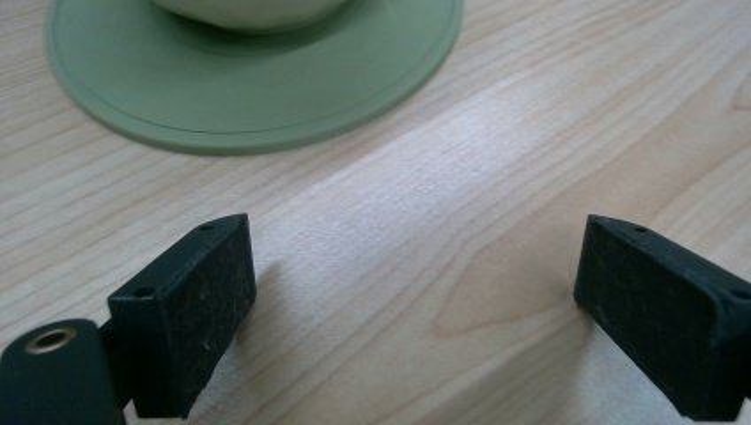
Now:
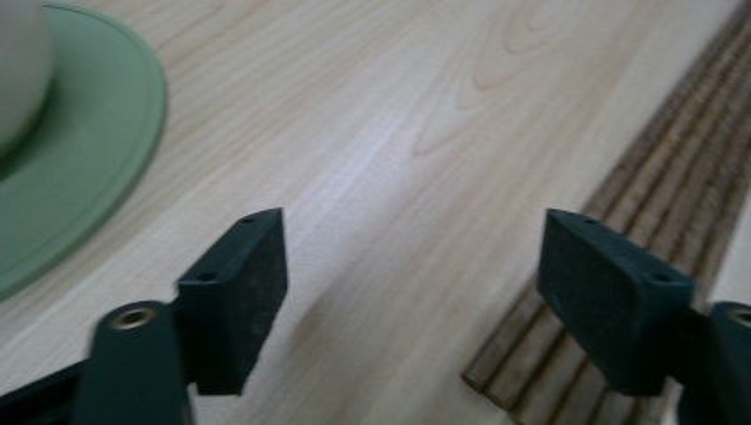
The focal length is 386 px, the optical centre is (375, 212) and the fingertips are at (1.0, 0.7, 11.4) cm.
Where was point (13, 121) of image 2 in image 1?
out of view
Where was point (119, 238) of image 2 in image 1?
[423, 113]
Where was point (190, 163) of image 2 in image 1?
[488, 63]
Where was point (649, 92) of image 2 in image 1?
out of view
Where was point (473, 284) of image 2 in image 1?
out of view
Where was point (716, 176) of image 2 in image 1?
out of view
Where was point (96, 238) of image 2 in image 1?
[400, 109]
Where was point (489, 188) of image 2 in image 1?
out of view
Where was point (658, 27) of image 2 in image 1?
out of view
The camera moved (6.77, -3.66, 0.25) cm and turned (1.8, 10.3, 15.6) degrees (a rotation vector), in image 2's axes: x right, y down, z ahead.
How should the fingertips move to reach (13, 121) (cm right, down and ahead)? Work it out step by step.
Same point in image 1: out of view, so can't triangulate
Estimated depth ~ 12.0 cm
Right of the camera ~ -11.4 cm
Down from the camera ~ -2.9 cm
From the fingertips = (right, down, depth) - fingertips = (-11.4, -2.9, 12.0) - (1.0, 0.7, 11.4) = (-12.4, -3.6, 0.6) cm
Would closing now pinch that exact spot? no
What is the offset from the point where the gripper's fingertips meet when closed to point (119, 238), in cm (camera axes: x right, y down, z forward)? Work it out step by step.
Same point in image 1: (423, 113)
Lens distortion: small
With the camera's turn undone = (423, 113) rotated by (-1.8, -10.3, -15.6) degrees = (328, 126)
Shift in x = 328 - 119 = 209 px
Pixels from centre = 328 - 375 = -47 px
Depth = (focal length * move right - pixels from centre * move ahead) / shift = (386 * 6.77 - (-47) * 0.25) / 209 = (2613.22 - (-11.75)) / 209 = 2624.97 / 209 = 12.6 cm
Right of the camera = (x - centre x) * depth / focal length = (119 - 375) * 12.6 / 386 = -8.4 cm
Down from the camera = (y - centre y) * depth / focal length = (238 - 212) * 12.6 / 386 = 0.8 cm
From the fingertips = (right, down, depth) - fingertips = (-8.4, 0.8, 12.6) - (1.0, 0.7, 11.4) = (-9.4, 0.1, 1.2) cm
Would closing now pinch that exact spot? no
